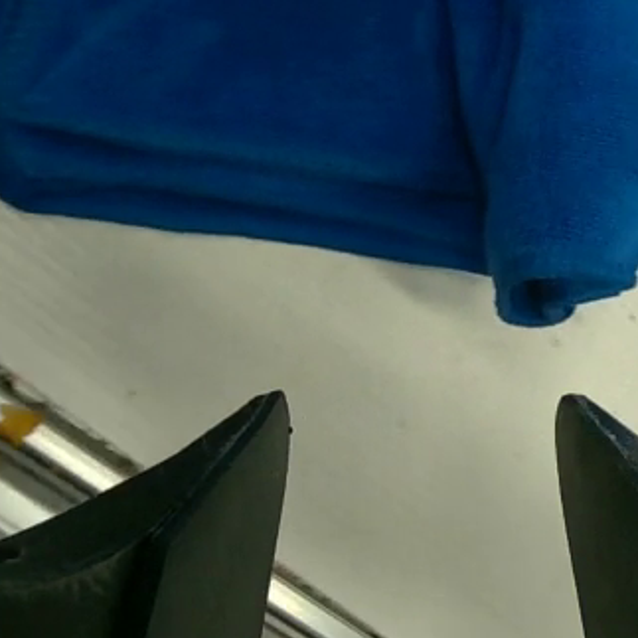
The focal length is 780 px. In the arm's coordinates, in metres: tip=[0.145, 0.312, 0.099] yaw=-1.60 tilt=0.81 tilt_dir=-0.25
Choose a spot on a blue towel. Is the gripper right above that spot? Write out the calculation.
Blue towel: at (354, 42)
Where the gripper would land: (357, 352)
Gap right in the image ≈ -0.004 m
Gap up in the image ≈ 0.085 m
Image right, in the arm's axes = (cos(yaw), sin(yaw)) = (cos(-1.60), sin(-1.60)) = (-0.029, -1.000)
Image up, in the arm's axes = (-sin(yaw), cos(yaw)) = (1.000, -0.029)
Move = gap right × image right + gap up × image up = -0.004 × (-0.029, -1.000) + 0.085 × (1.000, -0.029) = (0.085, 0.002) m
Goal = tip + move = (0.145, 0.312) + (0.085, 0.002) = (0.230, 0.314) m
Length of the move = √(0.085² + 0.002²) = 0.085 m
Lined up (within 0.02 m)? 0.085 ≥ 0.02, so no
